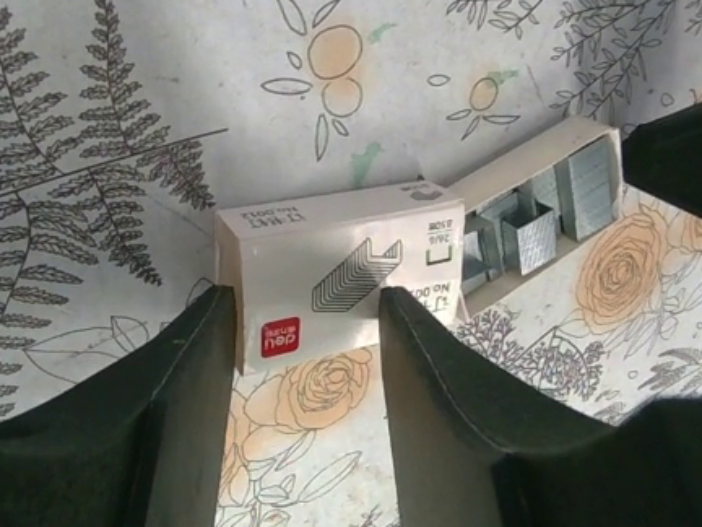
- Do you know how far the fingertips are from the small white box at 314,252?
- About 0.013 meters.
